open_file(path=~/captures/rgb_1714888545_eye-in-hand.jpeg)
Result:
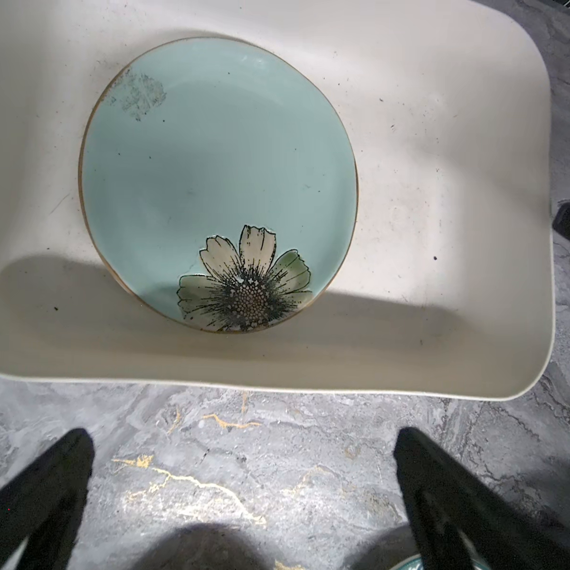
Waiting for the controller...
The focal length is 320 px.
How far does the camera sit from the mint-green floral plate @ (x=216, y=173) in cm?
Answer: 23.3 cm
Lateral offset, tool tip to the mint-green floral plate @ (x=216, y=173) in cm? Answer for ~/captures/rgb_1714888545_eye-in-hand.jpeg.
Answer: Left: 2.0 cm
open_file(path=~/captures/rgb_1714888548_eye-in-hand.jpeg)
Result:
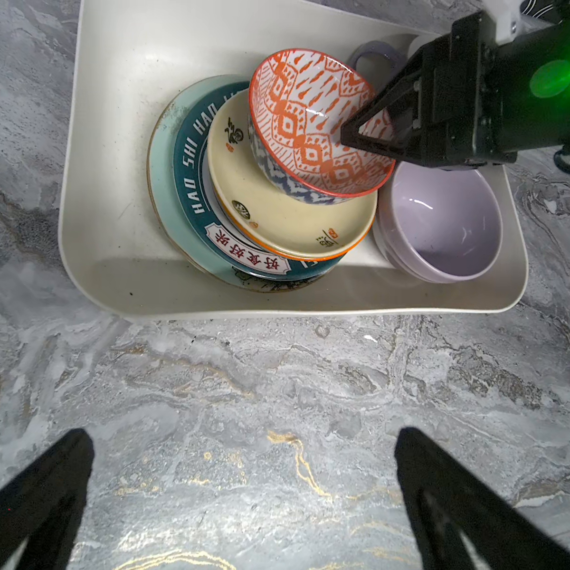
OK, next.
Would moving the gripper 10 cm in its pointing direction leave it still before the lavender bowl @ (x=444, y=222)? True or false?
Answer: True
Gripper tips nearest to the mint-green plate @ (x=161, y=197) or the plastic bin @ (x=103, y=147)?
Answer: The mint-green plate
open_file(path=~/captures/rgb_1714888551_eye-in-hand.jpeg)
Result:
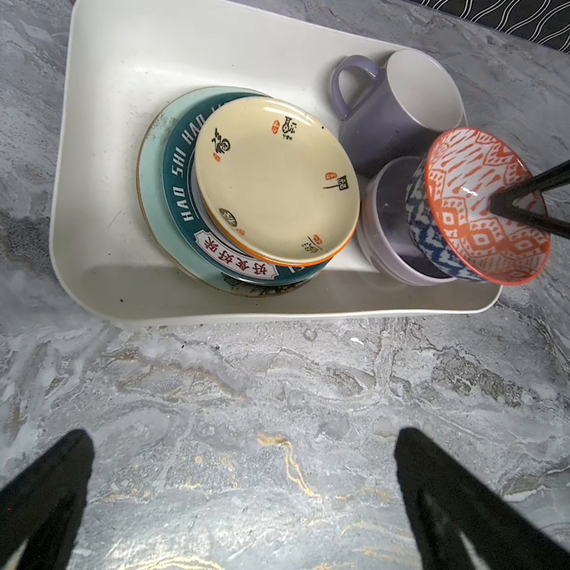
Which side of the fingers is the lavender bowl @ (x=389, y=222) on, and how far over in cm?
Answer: Right: 13.1 cm
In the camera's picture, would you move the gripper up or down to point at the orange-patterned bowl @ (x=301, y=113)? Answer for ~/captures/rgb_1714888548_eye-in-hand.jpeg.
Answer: Up
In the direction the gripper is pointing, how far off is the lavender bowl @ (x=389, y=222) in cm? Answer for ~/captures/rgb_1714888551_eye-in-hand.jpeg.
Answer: 21.2 cm
